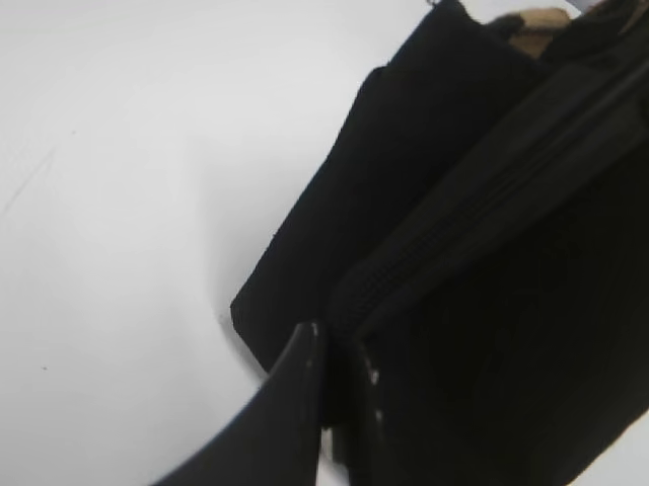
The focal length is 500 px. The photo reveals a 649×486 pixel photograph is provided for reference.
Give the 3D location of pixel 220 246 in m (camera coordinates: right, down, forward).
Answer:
(-0.060, 0.010, 0.277)

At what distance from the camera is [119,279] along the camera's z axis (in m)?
0.252

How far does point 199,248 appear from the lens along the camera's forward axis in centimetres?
27.4

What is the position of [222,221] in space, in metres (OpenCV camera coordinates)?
(-0.061, -0.005, 0.287)

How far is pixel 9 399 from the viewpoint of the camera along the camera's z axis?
0.206m

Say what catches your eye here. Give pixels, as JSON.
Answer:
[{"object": "bag", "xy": [456, 203]}]

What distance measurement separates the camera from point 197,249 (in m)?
0.273

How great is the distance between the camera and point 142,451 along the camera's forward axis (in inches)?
8.28

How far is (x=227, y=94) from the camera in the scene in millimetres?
352

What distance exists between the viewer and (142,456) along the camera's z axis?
209mm

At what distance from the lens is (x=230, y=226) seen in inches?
11.28
